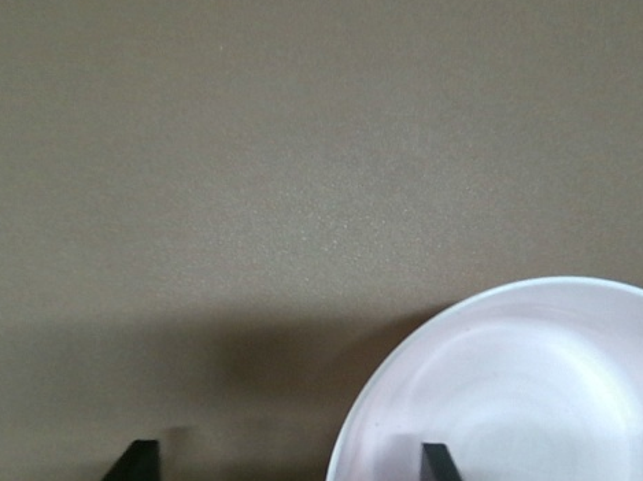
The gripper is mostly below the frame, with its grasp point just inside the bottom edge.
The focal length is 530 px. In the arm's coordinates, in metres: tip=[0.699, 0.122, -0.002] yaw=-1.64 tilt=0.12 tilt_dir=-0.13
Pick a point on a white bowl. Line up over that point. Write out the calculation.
White bowl: at (588, 404)
Going straight down, the gripper lands at: (290, 458)
Error right in the picture ≈ 0.093 m
Error up in the picture ≈ 0.015 m
Picture right, in the arm's axes = (cos(yaw), sin(yaw)) = (cos(-1.64), sin(-1.64)) = (-0.069, -0.998)
Picture up, in the arm's axes = (-sin(yaw), cos(yaw)) = (0.998, -0.069)
Move = error right · picture right + error up · picture up = 0.093 · (-0.069, -0.998) + 0.015 · (0.998, -0.069) = (0.009, -0.094) m
Target = tip + move = (0.699, 0.122) + (0.009, -0.094) = (0.708, 0.028) m
Length of the move = √(0.009² + (-0.094)²) = 0.094 m
Lined up before moving (within 0.02 m)? 0.094 ≥ 0.02, so no
